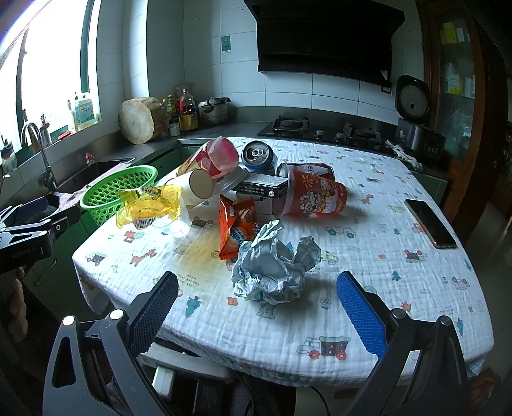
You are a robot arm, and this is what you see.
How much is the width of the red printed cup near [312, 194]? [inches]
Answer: 2.5 in
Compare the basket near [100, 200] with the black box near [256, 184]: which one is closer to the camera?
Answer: The black box
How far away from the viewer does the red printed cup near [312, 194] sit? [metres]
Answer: 0.305 m
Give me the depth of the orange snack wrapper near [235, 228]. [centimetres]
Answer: 27.5 cm
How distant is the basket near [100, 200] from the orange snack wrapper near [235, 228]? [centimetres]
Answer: 56.7 cm
